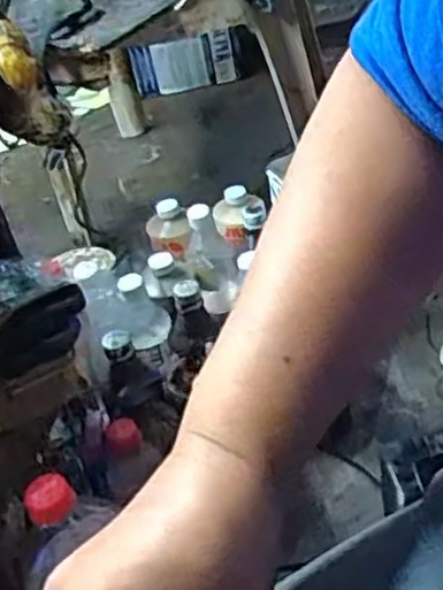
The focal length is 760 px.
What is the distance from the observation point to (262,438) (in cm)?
29.4

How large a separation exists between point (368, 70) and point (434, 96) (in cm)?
4.0

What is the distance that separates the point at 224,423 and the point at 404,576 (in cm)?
9.7

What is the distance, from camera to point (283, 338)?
0.300m

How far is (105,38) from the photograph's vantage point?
91.8 cm

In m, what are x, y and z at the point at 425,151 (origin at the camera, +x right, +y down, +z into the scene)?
(0.086, -0.061, 0.308)

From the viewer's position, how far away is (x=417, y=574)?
0.308m

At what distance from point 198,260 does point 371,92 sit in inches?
27.75

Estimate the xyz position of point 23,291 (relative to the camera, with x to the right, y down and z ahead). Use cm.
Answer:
(-17.9, -0.6, 72.3)

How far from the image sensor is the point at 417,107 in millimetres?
294

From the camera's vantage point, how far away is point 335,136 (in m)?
0.316

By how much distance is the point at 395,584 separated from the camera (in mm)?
309

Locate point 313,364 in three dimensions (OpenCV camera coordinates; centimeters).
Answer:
(3.7, 2.7, 30.0)

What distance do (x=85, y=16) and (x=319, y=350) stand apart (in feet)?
2.522

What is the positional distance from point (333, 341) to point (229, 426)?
0.170ft

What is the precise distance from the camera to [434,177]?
309 millimetres

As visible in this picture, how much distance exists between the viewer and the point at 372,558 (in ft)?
1.072
